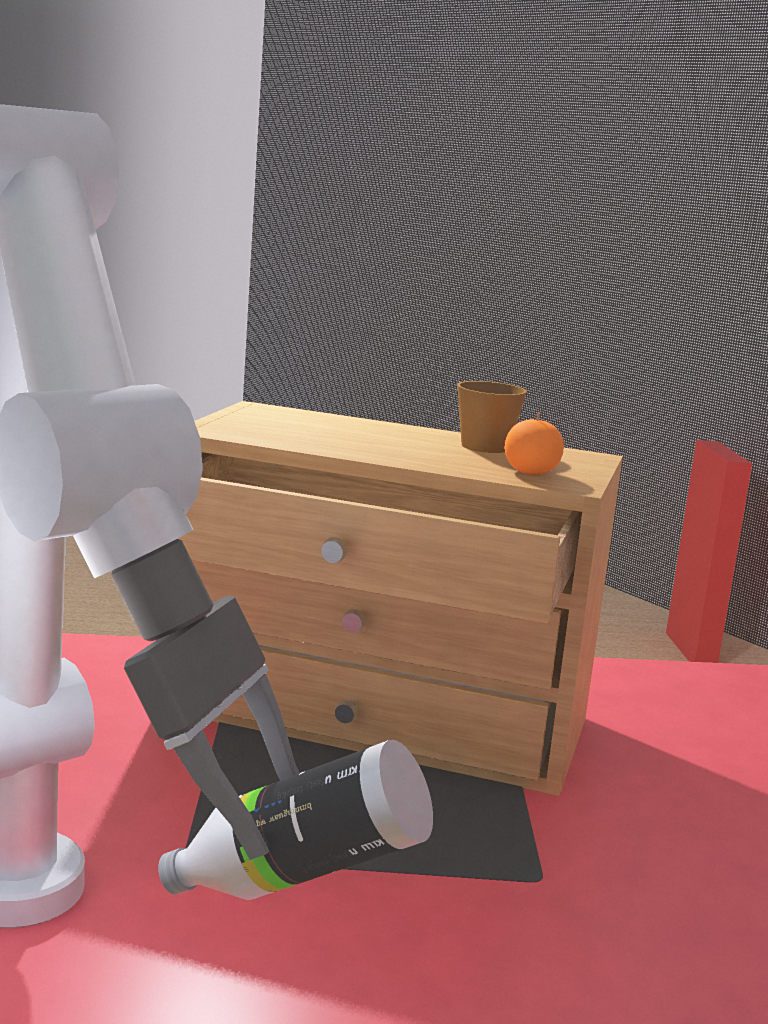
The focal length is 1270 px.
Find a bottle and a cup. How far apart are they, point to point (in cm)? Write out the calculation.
Bottle: pixel (311, 825), depth ~ 82.4 cm
Cup: pixel (488, 414), depth ~ 154.0 cm
Gap across the image ~ 36.7 cm
Depth gap = 154.0 - 82.4 = 71.6 cm
Distance = sqrt(gap across the image**2 + depth gap**2) = sqrt(36.7**2 + 71.6**2) = 80.5 cm
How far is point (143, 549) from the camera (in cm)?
81.9
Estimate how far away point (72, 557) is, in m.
4.798
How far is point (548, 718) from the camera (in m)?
1.511
